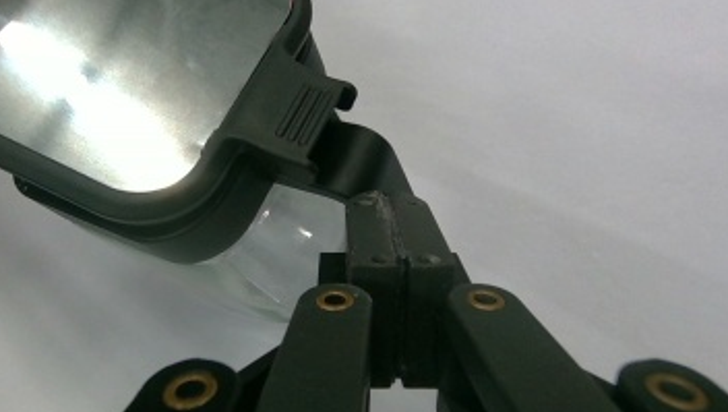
> Can you tell how much farther the camera is from the surface at (x=383, y=63) than from the surface at (x=232, y=148)? Roughly is fine.
112 mm.
> I need to know which of the surface at (x=393, y=77) and the surface at (x=635, y=195) is farther from the camera.
The surface at (x=393, y=77).
> Is the surface at (x=520, y=85) farther from the camera than the surface at (x=464, y=249), or is it the other way around?
The surface at (x=520, y=85).
